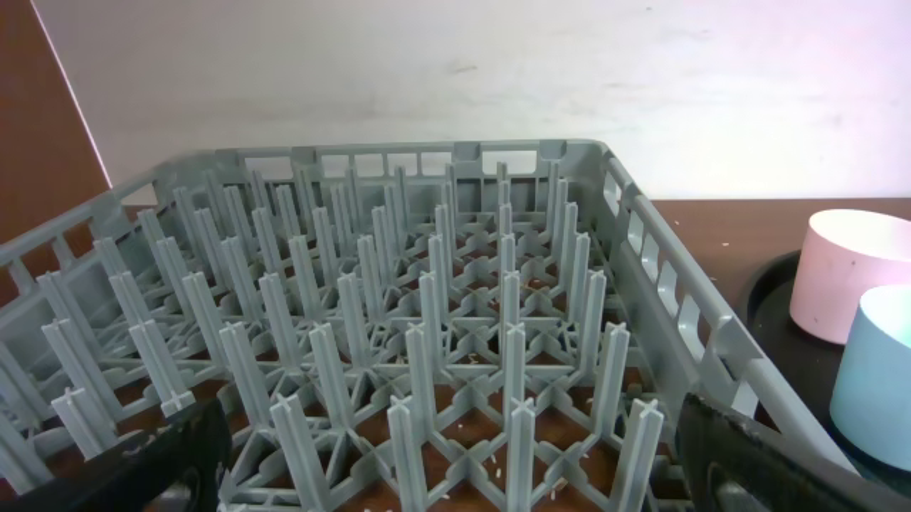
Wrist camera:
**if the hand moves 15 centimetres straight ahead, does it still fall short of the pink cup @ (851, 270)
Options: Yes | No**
Yes

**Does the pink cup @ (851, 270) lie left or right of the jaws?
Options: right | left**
right

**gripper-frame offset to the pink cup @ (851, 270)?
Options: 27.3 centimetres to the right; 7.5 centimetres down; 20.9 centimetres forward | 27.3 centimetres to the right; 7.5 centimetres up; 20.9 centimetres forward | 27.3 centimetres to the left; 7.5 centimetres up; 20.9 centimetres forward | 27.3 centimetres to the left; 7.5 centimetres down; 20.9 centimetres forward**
27.3 centimetres to the right; 7.5 centimetres down; 20.9 centimetres forward

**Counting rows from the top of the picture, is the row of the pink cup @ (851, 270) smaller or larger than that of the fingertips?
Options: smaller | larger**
smaller

